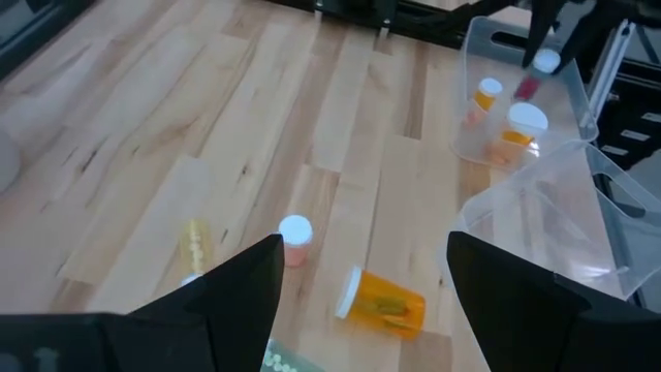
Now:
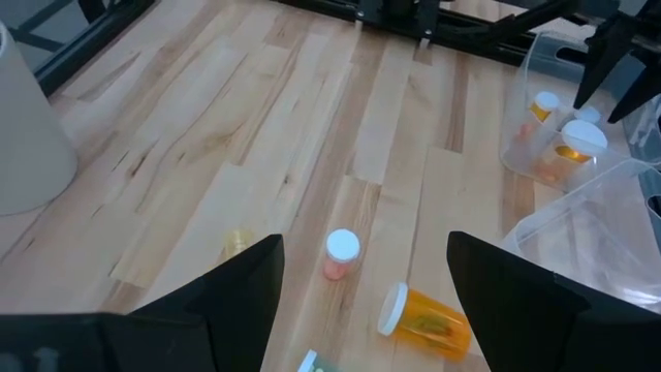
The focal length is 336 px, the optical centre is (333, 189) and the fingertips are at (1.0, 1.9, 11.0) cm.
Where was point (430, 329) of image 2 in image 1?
[387, 311]
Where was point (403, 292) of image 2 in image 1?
[356, 275]
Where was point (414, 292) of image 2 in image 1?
[370, 275]
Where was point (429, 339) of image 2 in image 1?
[385, 320]
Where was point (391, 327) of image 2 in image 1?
[346, 309]
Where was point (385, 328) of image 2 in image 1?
[340, 311]
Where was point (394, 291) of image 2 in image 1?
[348, 275]
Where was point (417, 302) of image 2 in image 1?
[373, 284]
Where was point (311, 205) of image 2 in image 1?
[269, 194]
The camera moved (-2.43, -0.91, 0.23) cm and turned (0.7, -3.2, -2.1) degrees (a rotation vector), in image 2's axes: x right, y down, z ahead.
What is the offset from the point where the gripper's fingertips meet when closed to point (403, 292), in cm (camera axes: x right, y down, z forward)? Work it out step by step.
Match in image 1: (356, 275)
Lens distortion: small
With the camera's turn undone = (356, 275) rotated by (-0.7, 3.2, 2.1) degrees = (372, 281)
Parallax in x = 372 - 403 = -31 px
Pixels from centre = 372 - 333 = 39 px
Depth = (focal length * move right - pixels from centre * move ahead) / parallax = (336 * (-2.43) - 39 * 0.23) / (-31) = (-816.48 - 8.97) / (-31) = -825.45 / (-31) = 26.6 cm
Right of the camera = (x - centre x) * depth / focal length = (403 - 333) * 26.6 / 336 = 5.5 cm
Down from the camera = (y - centre y) * depth / focal length = (292 - 189) * 26.6 / 336 = 8.2 cm
Offset = (right, down, depth) - fingertips = (5.5, 8.2, 26.6) - (1.0, 1.9, 11.0) = (4.5, 6.3, 15.6) cm
If I closed now, would that point be between the fingertips? no
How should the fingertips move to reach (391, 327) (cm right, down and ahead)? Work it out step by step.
Match in image 1: (346, 309)
Lens distortion: small
With the camera's turn undone = (346, 309) rotated by (-0.7, 3.2, 2.1) degrees = (360, 315)
Parallax in x = 360 - 391 = -31 px
Pixels from centre = 360 - 333 = 27 px
Depth = (focal length * move right - pixels from centre * move ahead) / parallax = (336 * (-2.43) - 27 * 0.23) / (-31) = (-816.48 - 6.21) / (-31) = -822.69 / (-31) = 26.5 cm
Right of the camera = (x - centre x) * depth / focal length = (391 - 333) * 26.5 / 336 = 4.6 cm
Down from the camera = (y - centre y) * depth / focal length = (327 - 189) * 26.5 / 336 = 10.9 cm
Offset = (right, down, depth) - fingertips = (4.6, 10.9, 26.5) - (1.0, 1.9, 11.0) = (3.6, 9.0, 15.5) cm
If I closed now, would that point be between the fingertips? no
